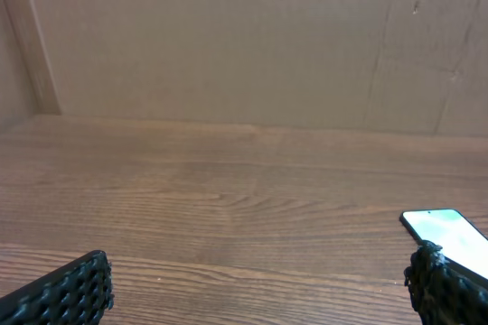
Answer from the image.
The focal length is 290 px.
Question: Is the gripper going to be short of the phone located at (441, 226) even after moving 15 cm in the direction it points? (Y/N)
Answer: Y

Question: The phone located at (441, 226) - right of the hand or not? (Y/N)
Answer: Y

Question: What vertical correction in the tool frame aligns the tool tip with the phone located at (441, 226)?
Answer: down 14.8 cm

